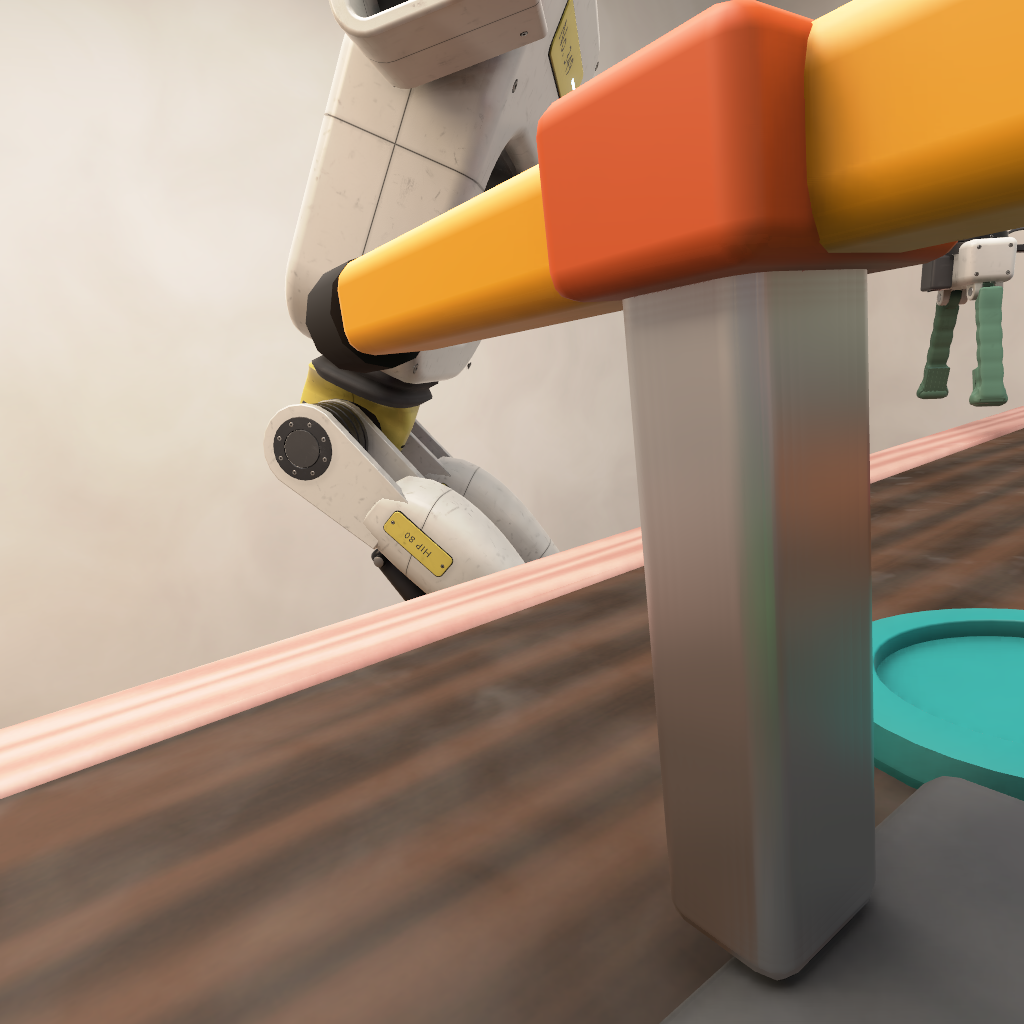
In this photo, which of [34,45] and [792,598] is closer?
[792,598]

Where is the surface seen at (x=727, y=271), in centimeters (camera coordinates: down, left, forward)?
(-3.2, -2.8, 9.1)

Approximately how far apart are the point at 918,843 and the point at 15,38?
1.976 meters

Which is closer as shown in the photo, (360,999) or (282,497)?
(360,999)

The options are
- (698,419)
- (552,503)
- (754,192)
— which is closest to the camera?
(754,192)

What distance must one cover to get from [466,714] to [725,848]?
0.164 meters

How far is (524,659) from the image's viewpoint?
0.320 metres

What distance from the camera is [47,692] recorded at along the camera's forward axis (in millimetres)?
1556

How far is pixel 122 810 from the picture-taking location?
236 mm

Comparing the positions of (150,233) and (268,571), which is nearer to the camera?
(150,233)

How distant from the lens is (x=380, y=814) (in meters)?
0.217

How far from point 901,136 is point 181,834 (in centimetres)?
25.0

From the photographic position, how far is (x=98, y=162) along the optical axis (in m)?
1.518

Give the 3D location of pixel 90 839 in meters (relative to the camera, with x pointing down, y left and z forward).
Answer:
(0.105, 0.135, 0.222)

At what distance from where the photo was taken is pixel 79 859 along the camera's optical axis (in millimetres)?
212

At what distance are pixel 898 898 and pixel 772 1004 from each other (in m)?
0.039

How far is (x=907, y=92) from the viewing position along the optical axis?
0.075m

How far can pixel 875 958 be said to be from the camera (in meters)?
0.127

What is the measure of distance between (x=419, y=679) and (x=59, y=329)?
5.227 feet

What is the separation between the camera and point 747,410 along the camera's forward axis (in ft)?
0.332

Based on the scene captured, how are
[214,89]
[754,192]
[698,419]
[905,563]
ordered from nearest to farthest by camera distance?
[754,192]
[698,419]
[905,563]
[214,89]

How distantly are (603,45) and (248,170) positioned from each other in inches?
52.53

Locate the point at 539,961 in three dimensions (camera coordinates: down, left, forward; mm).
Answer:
(102, -6, 156)
